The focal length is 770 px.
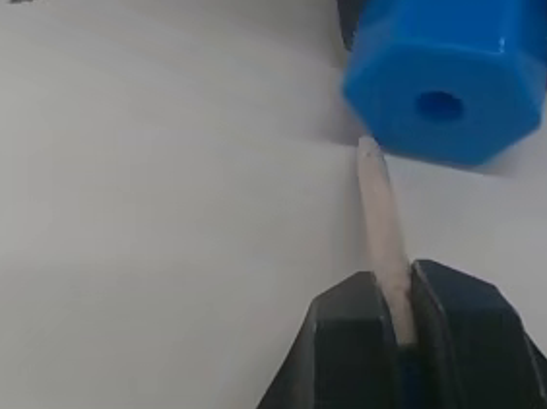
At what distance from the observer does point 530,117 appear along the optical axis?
0.366 feet

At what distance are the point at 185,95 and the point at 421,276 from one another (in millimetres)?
62

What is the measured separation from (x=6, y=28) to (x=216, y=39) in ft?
0.13

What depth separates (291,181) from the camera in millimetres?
125

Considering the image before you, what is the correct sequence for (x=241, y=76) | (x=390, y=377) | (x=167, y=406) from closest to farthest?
1. (x=390, y=377)
2. (x=167, y=406)
3. (x=241, y=76)

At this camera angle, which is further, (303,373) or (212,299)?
(212,299)

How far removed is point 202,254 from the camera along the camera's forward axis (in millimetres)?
120

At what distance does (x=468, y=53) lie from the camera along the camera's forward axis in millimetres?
105

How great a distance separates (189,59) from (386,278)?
0.197ft

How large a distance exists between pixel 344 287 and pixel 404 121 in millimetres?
41

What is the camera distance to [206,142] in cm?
13.0

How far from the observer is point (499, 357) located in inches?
2.75

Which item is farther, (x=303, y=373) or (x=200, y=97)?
(x=200, y=97)

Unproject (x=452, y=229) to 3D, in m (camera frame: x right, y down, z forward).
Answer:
(0.029, 0.004, 0.121)

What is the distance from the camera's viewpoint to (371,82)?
0.11m

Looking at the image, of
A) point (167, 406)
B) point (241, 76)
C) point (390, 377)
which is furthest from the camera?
point (241, 76)

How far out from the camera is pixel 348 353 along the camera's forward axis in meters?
0.07

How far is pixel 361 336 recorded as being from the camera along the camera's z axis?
0.240ft

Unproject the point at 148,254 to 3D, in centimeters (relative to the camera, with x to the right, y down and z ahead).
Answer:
(-1.9, 0.8, 12.0)

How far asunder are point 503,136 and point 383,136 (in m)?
0.02

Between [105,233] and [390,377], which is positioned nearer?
[390,377]

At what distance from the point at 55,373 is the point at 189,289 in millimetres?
22

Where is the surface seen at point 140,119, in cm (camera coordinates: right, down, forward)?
(-2.2, -1.5, 13.3)
